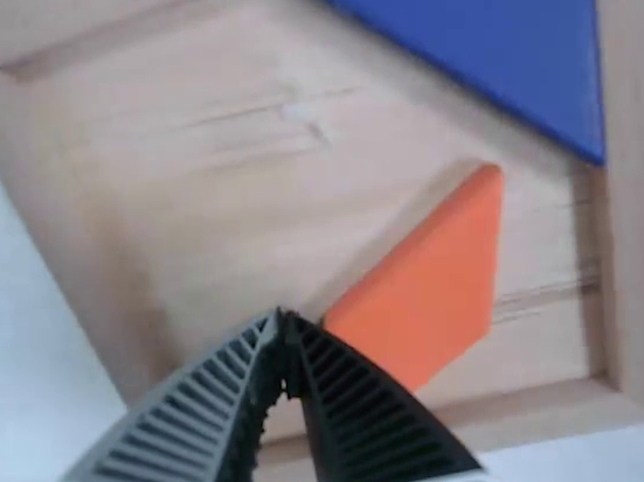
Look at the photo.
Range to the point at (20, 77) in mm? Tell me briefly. Approximately 97 mm.
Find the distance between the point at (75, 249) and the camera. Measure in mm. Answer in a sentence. That's 111 mm.
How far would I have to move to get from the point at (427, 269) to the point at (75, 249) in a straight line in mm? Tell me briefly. Somewhere around 74 mm.
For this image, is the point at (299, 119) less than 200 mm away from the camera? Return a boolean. true
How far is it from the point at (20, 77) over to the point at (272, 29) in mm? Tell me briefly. Best guess: 48 mm.
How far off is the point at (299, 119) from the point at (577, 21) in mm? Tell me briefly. About 49 mm.
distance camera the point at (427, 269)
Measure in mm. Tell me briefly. Depth: 110 mm.
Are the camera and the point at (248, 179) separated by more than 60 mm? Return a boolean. true
